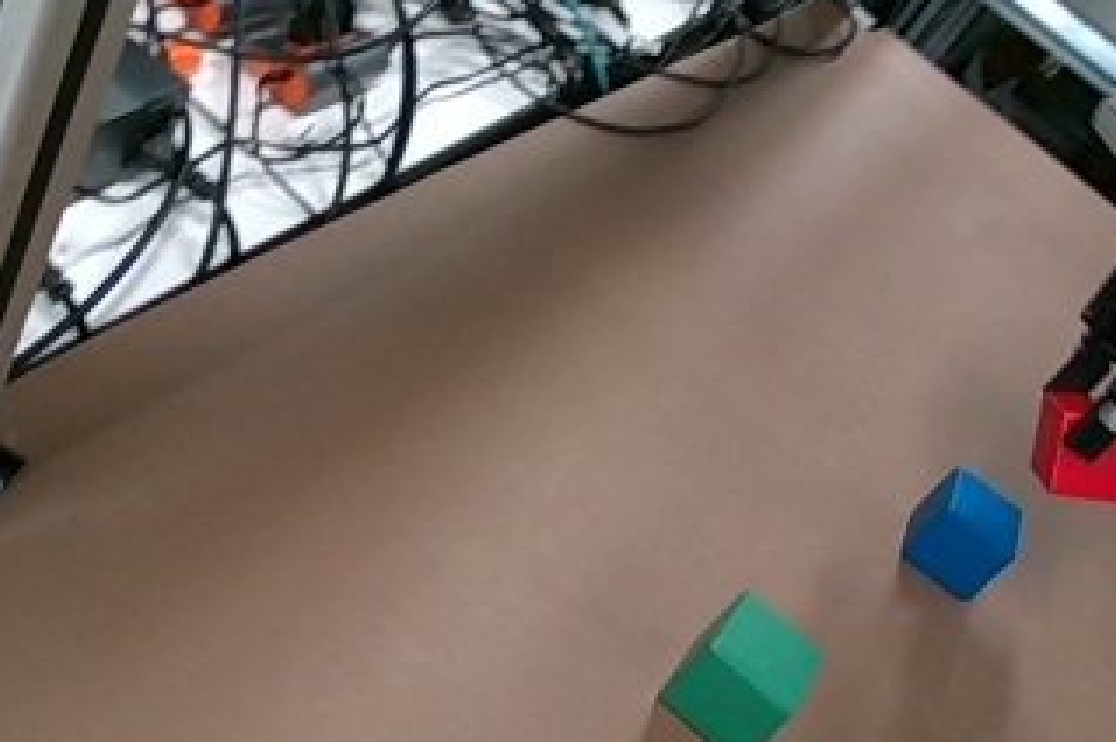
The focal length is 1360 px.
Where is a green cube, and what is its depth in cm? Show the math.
Pixel: (743, 680)
Edges: (697, 733), (788, 627)
Size in pixels = sqrt((788 - 697)^2 + (733 - 627)^2) = 140 px
Real size ≈ 6.7 cm
Depth = focal length * real size / size in pixels = 1360 * 6.7 / 140 = 65.1 cm
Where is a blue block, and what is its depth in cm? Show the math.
Pixel: (967, 526)
Edges: (931, 580), (998, 490)
Size in pixels = sqrt((998 - 931)^2 + (580 - 490)^2) = 112 px
Real size ≈ 6.8 cm
Depth = focal length * real size / size in pixels = 1360 * 6.8 / 112 = 82.6 cm
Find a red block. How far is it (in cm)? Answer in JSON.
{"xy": [1068, 474], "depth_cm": 79.8}
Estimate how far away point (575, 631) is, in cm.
66.0
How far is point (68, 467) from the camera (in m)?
0.588
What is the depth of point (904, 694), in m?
0.737
